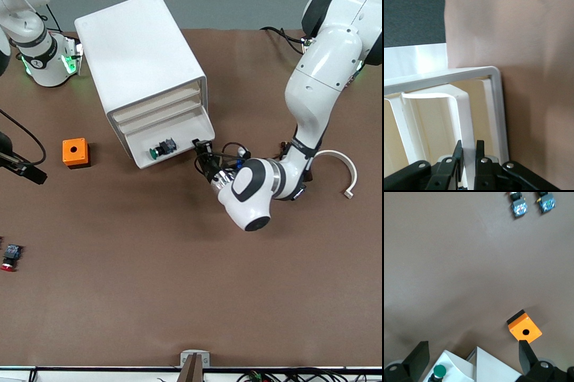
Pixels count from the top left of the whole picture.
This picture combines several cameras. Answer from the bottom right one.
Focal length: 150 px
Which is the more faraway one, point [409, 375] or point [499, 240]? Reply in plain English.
Point [499, 240] lies farther out.
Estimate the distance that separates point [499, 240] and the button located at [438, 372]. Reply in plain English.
Straight line: 45.1 cm.
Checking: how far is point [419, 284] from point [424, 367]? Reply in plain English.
~40.0 cm
